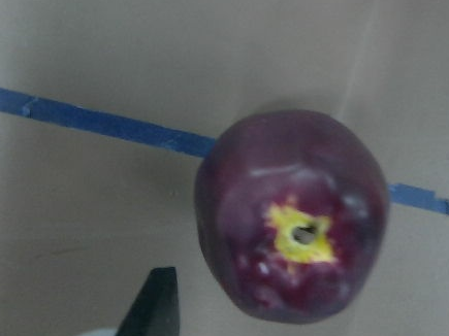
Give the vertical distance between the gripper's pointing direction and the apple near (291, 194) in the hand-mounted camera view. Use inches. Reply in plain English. You need 1.1 inches up.
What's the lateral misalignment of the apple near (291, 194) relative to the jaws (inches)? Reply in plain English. Estimate: 0.4 inches to the left.
